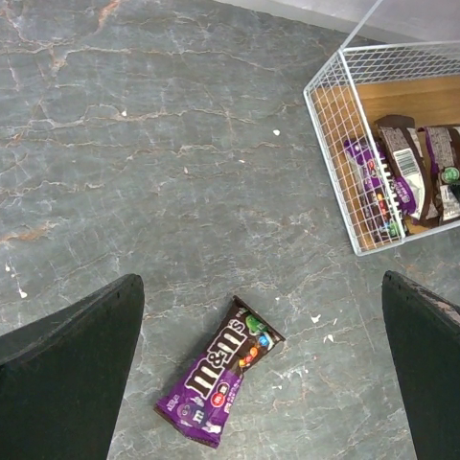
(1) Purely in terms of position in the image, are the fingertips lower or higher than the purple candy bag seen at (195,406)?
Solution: higher
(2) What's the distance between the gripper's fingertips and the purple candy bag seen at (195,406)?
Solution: 23.8 centimeters
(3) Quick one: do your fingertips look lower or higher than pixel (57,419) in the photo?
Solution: higher
